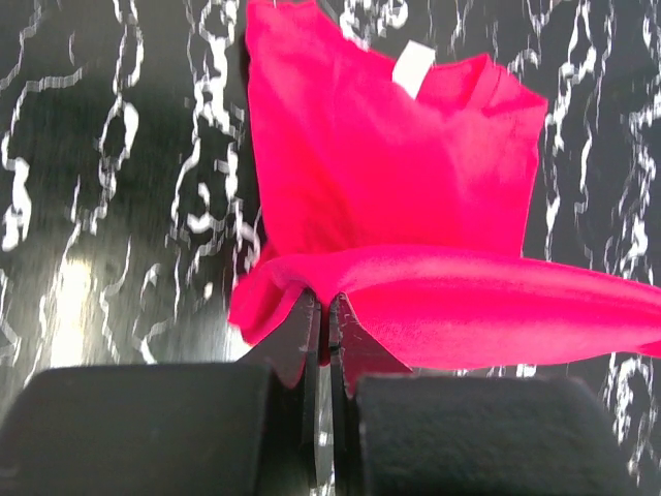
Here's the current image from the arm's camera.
How far away does point [399, 70] sit from the point where this was shot? A rough figure will do. Approximately 0.31 m.
Between point [287, 47] and point [527, 159], what's closest to the camera? Point [287, 47].
If I'm looking through this camera, how far away is point [68, 233]? A rough figure will do. Approximately 0.25 m.
If I'm looking through this camera, how far away is point [505, 89]? A rough figure will do. Approximately 0.35 m.
Can you tell how far point [43, 197] is from the camera? A rough figure will do. Approximately 0.25 m.
Can you tell how far point [344, 144] is from the camera? A rough figure will do. Approximately 0.30 m.
